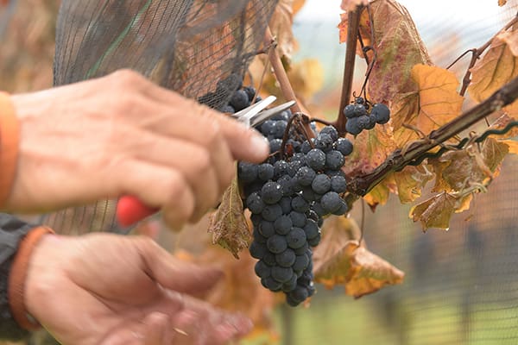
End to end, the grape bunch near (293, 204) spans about 14 centimeters.
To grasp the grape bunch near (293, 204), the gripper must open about 8 centimeters.
